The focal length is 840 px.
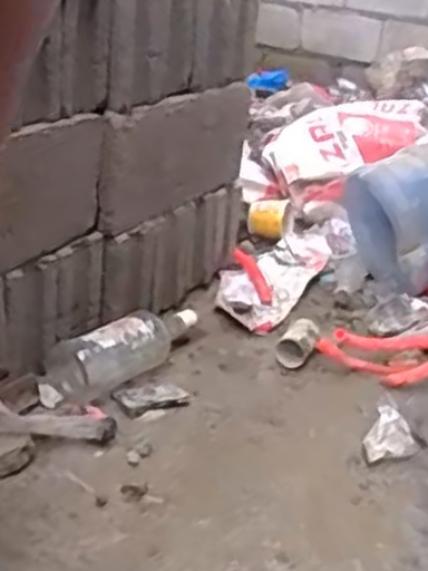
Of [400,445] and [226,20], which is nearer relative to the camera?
[400,445]

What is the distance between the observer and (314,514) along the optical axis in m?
1.086

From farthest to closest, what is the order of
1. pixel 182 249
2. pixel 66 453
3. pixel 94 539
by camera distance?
1. pixel 182 249
2. pixel 66 453
3. pixel 94 539

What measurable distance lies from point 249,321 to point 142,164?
1.198ft

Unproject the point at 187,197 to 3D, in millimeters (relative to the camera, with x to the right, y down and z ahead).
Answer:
(-44, -150, 1421)

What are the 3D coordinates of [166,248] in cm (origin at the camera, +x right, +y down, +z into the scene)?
(-7.9, -6.4, 141.9)

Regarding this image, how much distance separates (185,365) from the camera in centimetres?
136.1

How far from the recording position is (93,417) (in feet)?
3.842

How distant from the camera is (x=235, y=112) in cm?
151.7

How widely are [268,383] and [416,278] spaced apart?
1.154ft

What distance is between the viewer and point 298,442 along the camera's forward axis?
1237 mm

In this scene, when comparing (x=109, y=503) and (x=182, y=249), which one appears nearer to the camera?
(x=109, y=503)

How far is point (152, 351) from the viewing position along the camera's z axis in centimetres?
131.8

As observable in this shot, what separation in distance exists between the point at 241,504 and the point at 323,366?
353 mm

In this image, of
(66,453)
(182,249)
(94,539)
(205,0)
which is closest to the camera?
(94,539)

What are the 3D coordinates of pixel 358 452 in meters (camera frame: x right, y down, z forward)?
(0.202, 0.230, 1.201)

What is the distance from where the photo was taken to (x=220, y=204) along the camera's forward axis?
152.5 centimetres

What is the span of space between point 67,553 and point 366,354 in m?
0.622

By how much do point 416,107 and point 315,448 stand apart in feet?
3.932

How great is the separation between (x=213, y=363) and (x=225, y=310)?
0.141 meters

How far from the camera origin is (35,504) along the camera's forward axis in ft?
3.451

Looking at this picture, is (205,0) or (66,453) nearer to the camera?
(66,453)

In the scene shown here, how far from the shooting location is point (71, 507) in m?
1.056
